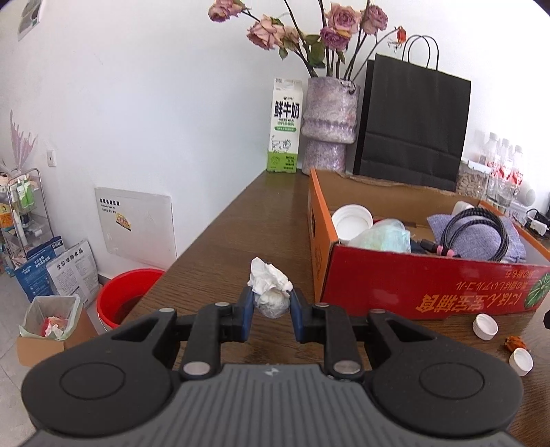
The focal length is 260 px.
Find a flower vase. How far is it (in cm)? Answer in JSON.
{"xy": [330, 124], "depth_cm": 52.3}
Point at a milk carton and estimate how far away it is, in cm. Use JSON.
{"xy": [285, 127], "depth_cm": 57.4}
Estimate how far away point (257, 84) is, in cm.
62.8
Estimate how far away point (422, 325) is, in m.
0.190
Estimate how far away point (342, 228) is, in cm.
24.0
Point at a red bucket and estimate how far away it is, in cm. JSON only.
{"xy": [127, 296], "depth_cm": 90.2}
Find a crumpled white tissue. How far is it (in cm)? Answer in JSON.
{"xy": [270, 285], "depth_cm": 13.6}
